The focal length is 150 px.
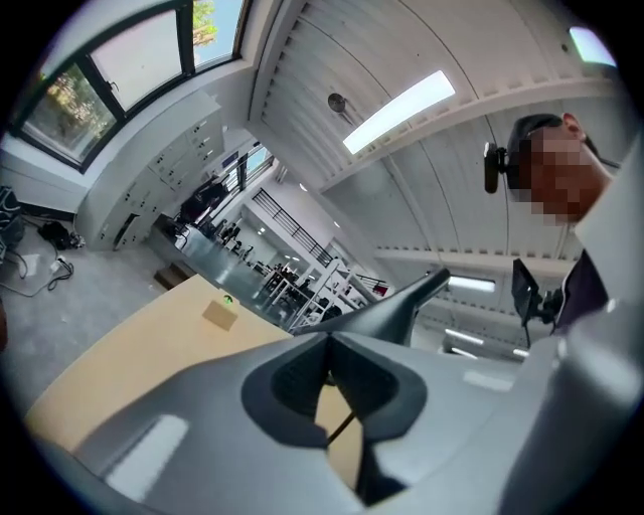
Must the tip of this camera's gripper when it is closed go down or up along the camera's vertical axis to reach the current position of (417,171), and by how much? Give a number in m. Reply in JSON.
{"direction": "up", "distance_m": 1.052}

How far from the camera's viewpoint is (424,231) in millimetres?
2127

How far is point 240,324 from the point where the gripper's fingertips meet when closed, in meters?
0.703

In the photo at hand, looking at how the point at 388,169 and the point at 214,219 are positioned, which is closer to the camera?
the point at 388,169

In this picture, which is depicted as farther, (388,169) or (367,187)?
(367,187)

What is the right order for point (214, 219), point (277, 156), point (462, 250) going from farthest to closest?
1. point (214, 219)
2. point (277, 156)
3. point (462, 250)

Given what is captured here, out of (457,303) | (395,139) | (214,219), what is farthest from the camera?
(214,219)

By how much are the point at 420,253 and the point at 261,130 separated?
3.643 m

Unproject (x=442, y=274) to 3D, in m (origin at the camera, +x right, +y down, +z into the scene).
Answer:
(0.239, 0.034, 0.268)

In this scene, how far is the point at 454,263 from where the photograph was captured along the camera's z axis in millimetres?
1926

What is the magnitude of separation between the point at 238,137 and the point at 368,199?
2.711 m

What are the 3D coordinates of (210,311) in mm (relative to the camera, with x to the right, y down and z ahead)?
(-419, 196, 459)

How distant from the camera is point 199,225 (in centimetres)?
428.4

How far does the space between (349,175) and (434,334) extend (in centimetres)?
556.8

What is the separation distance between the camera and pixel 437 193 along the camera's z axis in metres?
1.510

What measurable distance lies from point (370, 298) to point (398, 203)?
1.996m

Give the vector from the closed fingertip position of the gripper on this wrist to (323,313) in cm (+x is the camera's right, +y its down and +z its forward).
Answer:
(-4.7, 83.8, 223.4)

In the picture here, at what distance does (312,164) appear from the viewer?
2453 mm

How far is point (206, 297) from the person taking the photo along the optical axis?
582 millimetres

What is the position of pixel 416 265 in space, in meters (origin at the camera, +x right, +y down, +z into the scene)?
(1.882, 0.154, 2.907)

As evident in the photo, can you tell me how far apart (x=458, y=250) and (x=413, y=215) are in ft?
3.023

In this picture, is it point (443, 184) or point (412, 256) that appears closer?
point (443, 184)

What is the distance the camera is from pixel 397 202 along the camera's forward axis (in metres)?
2.032

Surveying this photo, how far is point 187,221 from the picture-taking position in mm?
2007

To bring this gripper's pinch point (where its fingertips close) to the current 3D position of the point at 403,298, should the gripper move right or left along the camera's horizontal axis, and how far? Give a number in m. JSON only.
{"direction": "right", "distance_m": 0.114}

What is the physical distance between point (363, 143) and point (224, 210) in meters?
5.169

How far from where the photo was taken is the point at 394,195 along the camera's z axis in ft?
6.443
